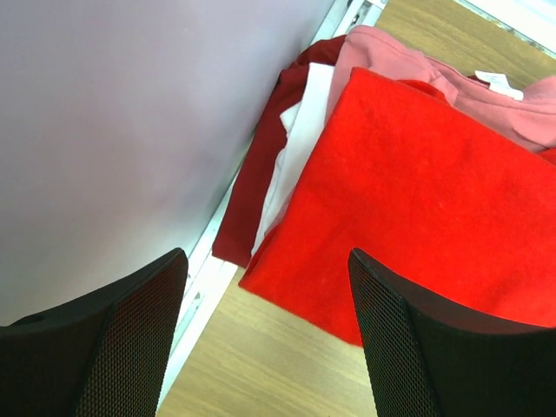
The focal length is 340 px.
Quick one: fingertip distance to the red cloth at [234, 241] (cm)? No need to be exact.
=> 18 centimeters.
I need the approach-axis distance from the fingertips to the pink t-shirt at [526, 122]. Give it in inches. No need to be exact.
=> 6 inches.
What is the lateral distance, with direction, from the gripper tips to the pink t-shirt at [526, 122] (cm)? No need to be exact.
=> 20 centimeters right.
